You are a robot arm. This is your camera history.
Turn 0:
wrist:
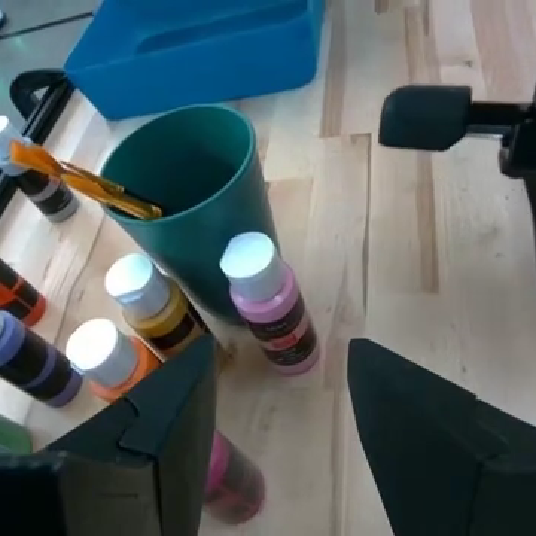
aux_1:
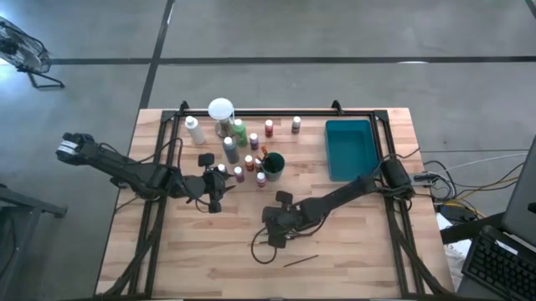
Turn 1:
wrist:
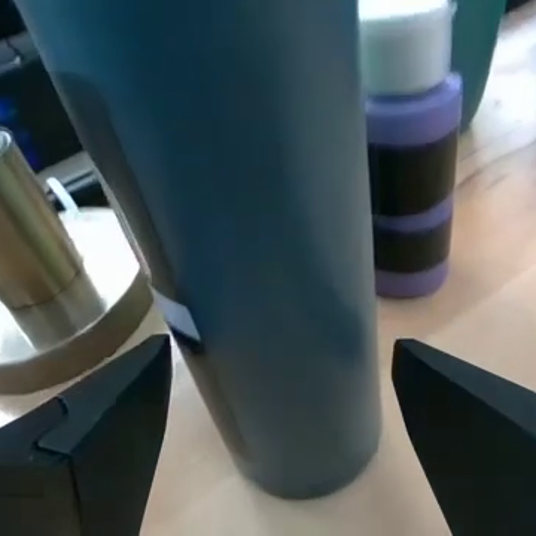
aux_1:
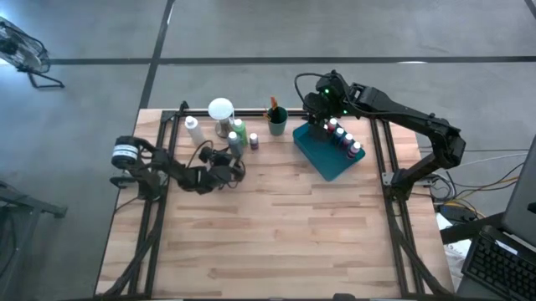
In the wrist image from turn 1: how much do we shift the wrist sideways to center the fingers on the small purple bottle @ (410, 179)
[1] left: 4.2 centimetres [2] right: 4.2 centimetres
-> [2]
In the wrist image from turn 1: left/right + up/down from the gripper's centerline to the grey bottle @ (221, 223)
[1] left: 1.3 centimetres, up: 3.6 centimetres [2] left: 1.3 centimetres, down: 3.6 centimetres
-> [1]
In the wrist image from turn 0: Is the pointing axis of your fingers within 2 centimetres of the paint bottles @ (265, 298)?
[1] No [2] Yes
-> [1]
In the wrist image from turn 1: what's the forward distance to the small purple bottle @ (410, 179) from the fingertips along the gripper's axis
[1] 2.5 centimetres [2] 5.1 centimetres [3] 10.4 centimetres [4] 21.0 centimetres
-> [2]
